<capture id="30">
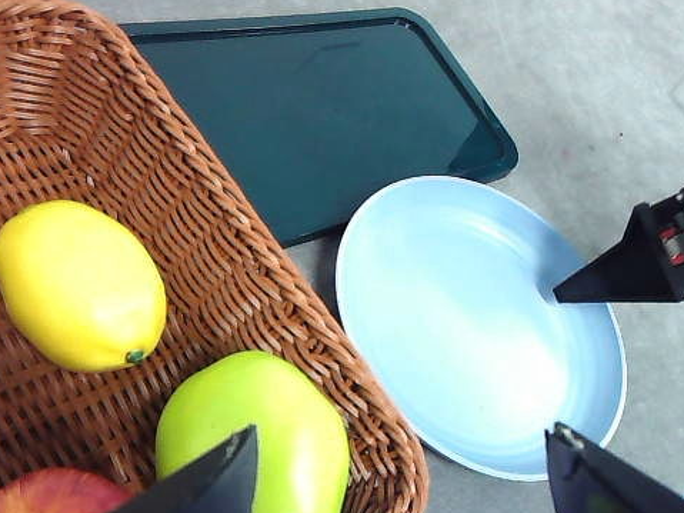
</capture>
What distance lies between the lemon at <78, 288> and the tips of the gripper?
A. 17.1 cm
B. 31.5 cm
A.
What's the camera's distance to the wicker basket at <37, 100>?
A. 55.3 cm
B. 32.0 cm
B.
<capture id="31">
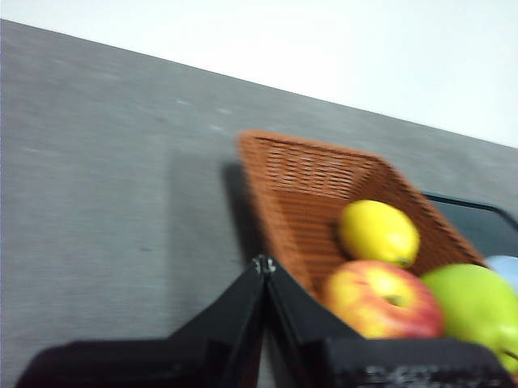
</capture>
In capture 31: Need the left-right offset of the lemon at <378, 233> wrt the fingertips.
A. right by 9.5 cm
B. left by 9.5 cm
A.
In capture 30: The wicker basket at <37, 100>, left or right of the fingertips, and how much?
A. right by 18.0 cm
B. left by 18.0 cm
B.
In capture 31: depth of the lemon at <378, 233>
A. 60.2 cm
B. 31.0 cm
B.
